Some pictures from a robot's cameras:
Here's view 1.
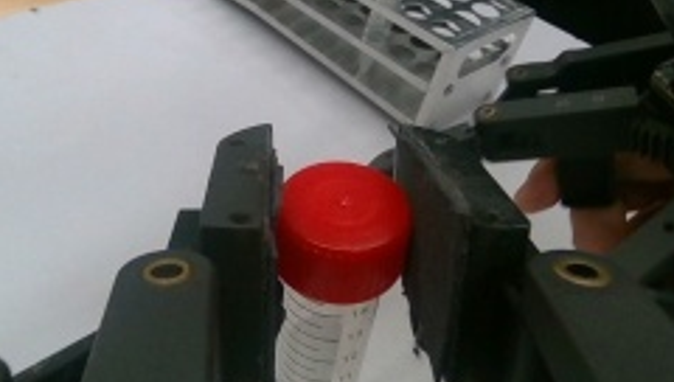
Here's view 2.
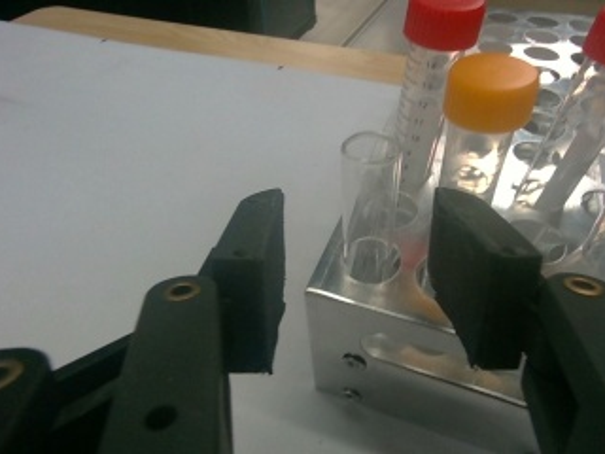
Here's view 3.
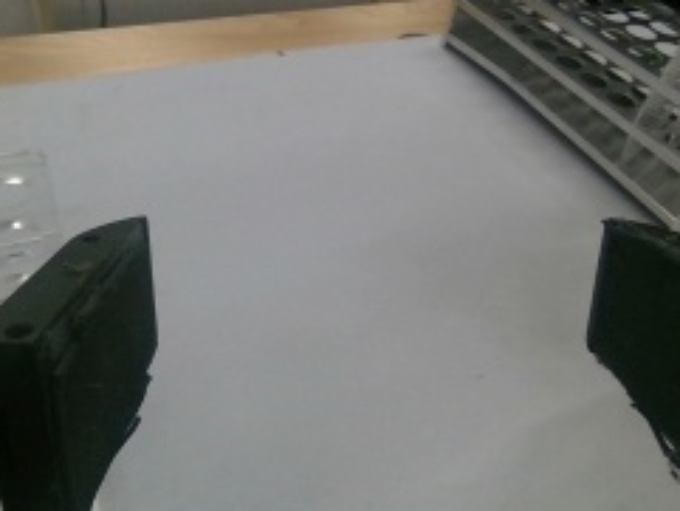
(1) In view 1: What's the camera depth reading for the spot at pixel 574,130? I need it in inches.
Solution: 8.0
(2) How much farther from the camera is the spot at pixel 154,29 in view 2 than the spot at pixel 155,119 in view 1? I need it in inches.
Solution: 5.1
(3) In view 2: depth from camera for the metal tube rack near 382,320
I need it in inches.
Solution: 4.6
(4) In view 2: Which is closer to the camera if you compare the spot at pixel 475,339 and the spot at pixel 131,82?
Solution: spot at pixel 475,339
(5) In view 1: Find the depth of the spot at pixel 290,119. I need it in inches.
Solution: 15.6
